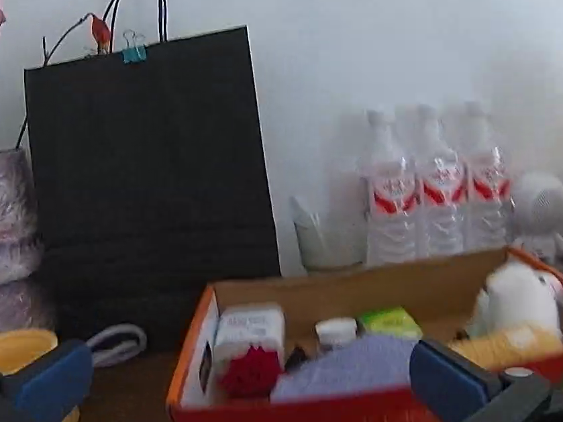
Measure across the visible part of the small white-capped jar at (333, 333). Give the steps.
Real span: about 4.1 cm
Endpoints: (317, 338), (357, 328)
Span in pixels = sqrt((357 - 317)^2 + (338 - 328)^2) = 41 px
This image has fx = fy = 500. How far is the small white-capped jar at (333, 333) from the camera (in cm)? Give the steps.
Distance from the camera = focal length * real span / span in pixels = 500 * 4.1 / 41 = 50.0 cm
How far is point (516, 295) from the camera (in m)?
0.344
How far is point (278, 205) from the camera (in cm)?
62.4
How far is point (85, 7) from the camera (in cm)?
57.4
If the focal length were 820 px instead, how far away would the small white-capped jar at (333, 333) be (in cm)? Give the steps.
Distance from the camera = focal length * real span / span in pixels = 820 * 4.1 / 41 = 82.0 cm
